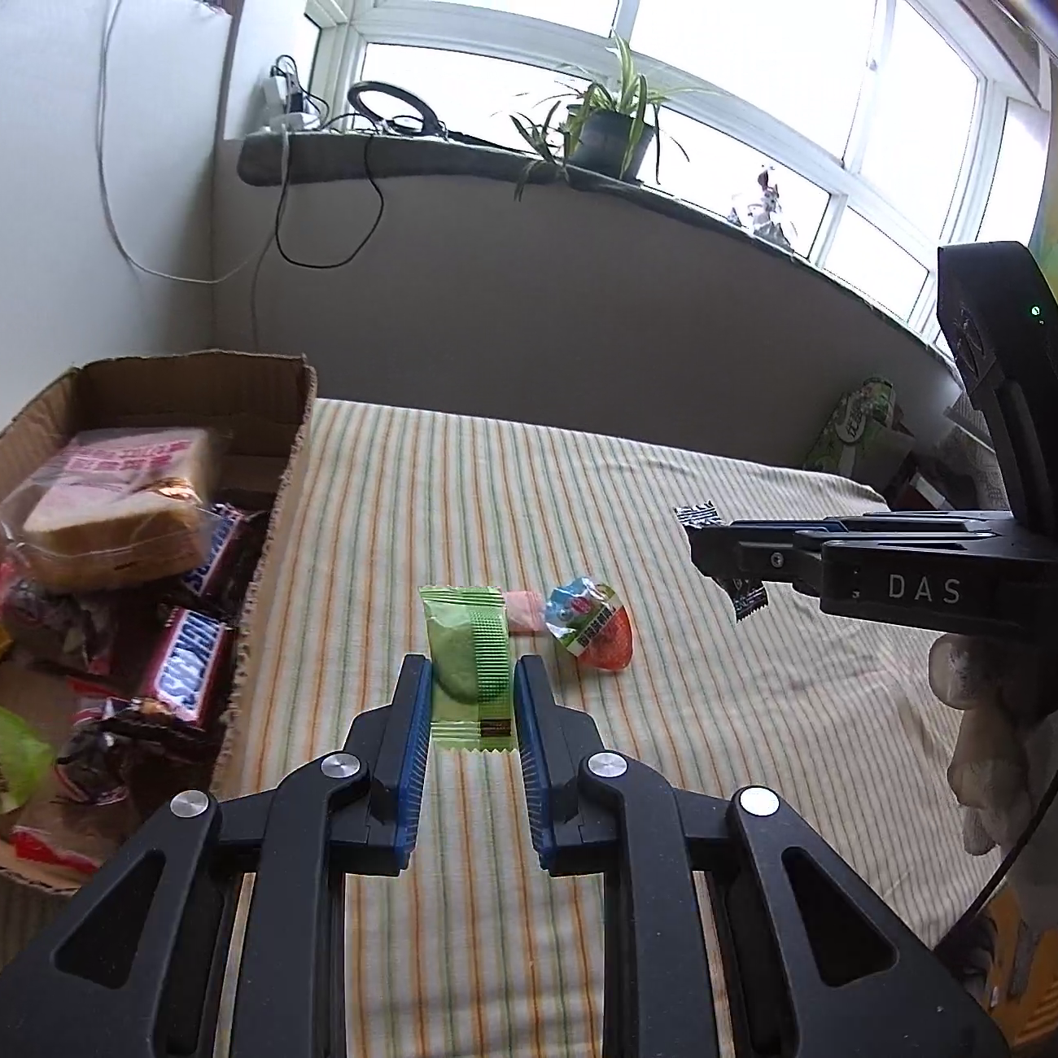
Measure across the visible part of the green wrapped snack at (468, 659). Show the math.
True size ~ 4.3 cm
Edges: (462, 586), (476, 750)
Size in the image = sqrt((476 - 462)**2 + (750 - 586)**2) = 165 px
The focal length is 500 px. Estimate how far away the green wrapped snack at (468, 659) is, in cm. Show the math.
Distance from the camera = focal length * true size / size in the image = 500 * 4.3 / 165 = 13.0 cm
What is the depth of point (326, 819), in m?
0.07
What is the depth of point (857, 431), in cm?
72.8
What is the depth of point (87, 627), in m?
0.15
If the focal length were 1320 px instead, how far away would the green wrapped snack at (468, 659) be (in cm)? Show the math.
Distance from the camera = focal length * true size / size in the image = 1320 * 4.3 / 165 = 34.4 cm
